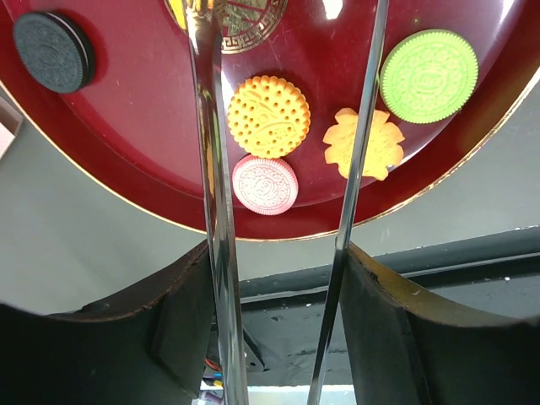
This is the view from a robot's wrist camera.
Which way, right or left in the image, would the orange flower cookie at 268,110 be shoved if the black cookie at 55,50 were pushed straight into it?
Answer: right
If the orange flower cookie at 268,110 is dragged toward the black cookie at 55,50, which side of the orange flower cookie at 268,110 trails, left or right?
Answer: right
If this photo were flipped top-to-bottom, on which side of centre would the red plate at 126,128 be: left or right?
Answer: left
